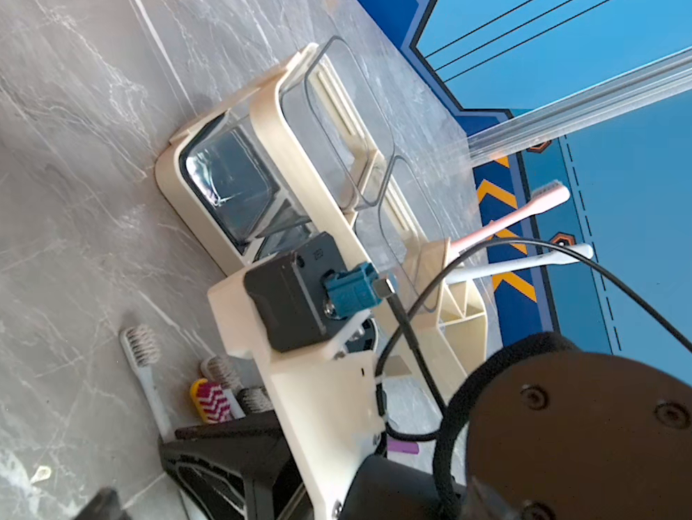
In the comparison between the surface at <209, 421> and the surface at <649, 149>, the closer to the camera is the surface at <209, 421>.
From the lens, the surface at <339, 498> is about 0.180 meters away.
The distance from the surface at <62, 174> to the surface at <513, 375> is 0.220 meters.
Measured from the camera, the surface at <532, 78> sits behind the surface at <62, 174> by 0.600 meters.
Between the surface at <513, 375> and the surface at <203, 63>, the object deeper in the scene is the surface at <203, 63>.
